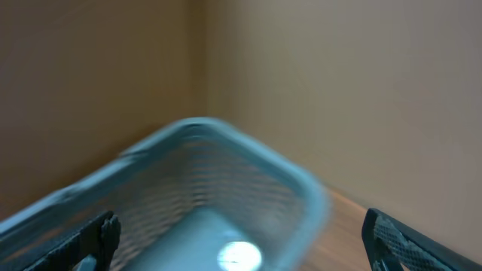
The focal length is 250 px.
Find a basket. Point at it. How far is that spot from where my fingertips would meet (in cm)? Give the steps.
Where the fingertips would meet: at (238, 222), depth: about 9.5 cm
Basket: at (201, 191), depth: about 56.9 cm
Forward = object depth - fingertip depth = 56.9 - 9.5 = 47.4 cm
Right of the fingertips: about -9.2 cm
Down from the fingertips: about 9.5 cm
Distance = sqrt(forward^2 + right^2 + down^2) = sqrt(47.4^2 + (-9.2)^2 + 9.5^2) = 49.2 cm
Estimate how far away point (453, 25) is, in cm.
39.9
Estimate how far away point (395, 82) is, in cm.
49.3
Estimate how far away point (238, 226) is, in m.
0.570
